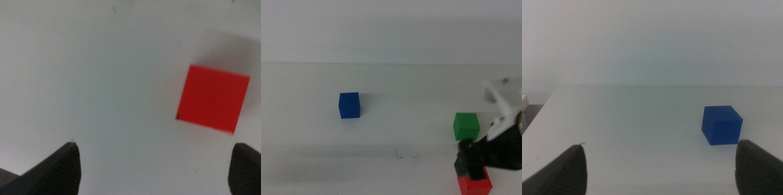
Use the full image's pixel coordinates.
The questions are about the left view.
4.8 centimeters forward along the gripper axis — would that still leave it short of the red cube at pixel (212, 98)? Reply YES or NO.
YES

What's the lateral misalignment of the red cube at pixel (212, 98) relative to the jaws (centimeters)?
5.1 centimeters to the right

